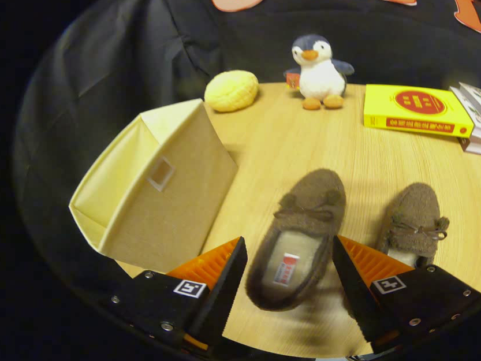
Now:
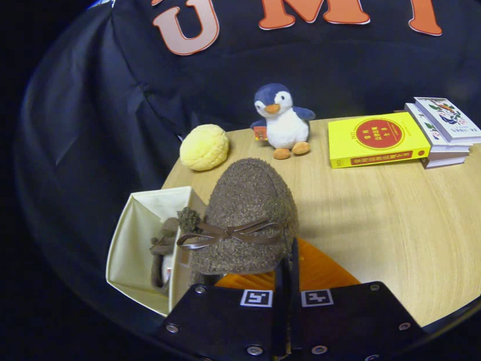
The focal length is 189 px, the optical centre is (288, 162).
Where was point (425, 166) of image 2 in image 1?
[464, 148]
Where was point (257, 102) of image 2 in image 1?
[295, 48]
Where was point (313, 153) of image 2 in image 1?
[345, 110]
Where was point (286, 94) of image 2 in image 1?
[326, 45]
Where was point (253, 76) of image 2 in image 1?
[296, 34]
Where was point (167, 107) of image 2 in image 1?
[204, 58]
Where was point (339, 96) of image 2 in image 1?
[382, 66]
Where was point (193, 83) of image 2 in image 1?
[234, 37]
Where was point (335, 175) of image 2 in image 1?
[367, 134]
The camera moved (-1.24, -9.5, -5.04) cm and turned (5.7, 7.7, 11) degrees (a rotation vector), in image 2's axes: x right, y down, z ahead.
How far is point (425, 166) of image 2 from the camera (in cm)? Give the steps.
In image 1: (464, 148)
Lens distortion: too large to triangulate
Estimated depth ≈ 40.4 cm
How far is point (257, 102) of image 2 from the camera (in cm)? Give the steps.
In image 1: (295, 48)
Lens distortion: too large to triangulate
Estimated depth ≈ 46.8 cm
